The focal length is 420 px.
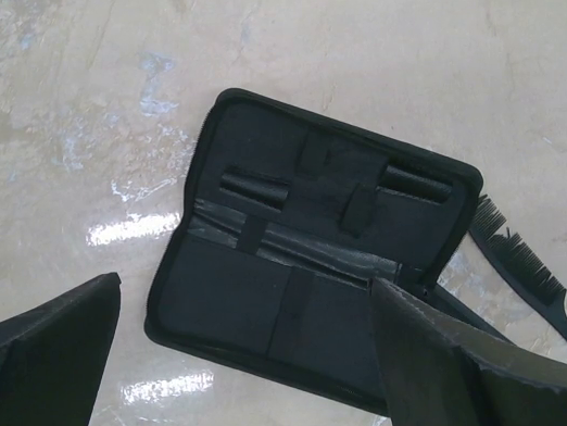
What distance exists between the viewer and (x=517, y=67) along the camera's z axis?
15.16 inches

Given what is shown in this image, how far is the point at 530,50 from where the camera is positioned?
38.7cm

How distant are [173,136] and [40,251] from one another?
14.6 centimetres

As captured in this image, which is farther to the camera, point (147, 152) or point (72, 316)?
point (147, 152)

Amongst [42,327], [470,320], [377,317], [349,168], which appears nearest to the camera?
[42,327]

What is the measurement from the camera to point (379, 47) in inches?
14.80

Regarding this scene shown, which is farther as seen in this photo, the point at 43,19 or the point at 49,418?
the point at 43,19

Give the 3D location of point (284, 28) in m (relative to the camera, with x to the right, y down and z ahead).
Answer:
(0.000, -0.161, 0.370)

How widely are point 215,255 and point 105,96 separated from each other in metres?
0.166

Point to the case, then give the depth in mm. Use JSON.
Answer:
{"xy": [314, 263], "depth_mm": 351}

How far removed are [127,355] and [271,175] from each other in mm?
188

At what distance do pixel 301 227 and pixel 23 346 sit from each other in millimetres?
275

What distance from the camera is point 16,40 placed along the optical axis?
350mm

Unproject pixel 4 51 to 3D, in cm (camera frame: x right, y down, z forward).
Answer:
(-23.9, -13.8, 34.8)

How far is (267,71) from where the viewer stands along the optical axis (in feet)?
1.201

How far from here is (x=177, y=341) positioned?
1.054ft

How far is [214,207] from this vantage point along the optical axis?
0.346 meters

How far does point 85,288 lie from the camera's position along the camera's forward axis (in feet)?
0.398

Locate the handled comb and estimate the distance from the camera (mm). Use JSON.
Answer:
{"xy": [519, 268], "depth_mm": 372}
